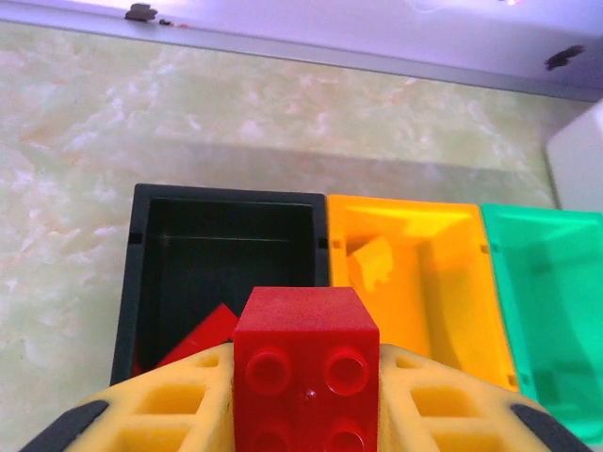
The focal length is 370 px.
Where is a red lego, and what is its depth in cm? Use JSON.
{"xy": [306, 325], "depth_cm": 7.7}
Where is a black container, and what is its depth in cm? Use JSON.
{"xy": [226, 193], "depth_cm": 23.4}
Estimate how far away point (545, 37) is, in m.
0.411
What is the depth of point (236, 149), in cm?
33.1
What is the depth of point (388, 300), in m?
0.316
